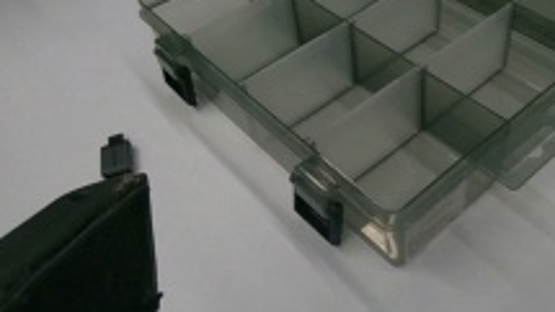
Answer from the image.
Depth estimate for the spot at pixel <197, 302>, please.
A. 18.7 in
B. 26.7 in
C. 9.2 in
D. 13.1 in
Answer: C.
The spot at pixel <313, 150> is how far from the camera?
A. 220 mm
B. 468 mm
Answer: A.
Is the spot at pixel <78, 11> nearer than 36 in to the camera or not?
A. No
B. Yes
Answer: B.
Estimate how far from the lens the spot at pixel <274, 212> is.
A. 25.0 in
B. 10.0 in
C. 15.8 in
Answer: B.
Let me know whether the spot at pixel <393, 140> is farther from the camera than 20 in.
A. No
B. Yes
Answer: A.
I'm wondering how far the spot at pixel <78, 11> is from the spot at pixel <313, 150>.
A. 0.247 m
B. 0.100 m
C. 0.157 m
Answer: A.
